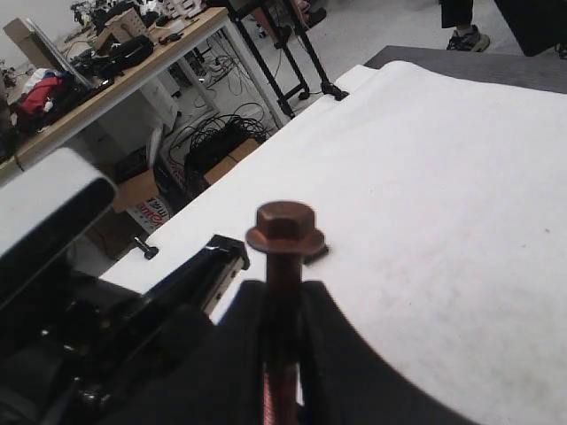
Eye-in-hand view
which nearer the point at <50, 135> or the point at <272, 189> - The point at <272, 189>
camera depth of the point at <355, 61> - 98.6 inches
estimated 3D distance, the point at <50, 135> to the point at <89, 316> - 61.4 inches
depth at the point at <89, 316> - 7.1 inches
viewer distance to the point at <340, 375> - 2.9 inches
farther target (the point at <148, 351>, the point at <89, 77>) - The point at <89, 77>
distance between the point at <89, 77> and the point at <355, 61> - 55.9 inches
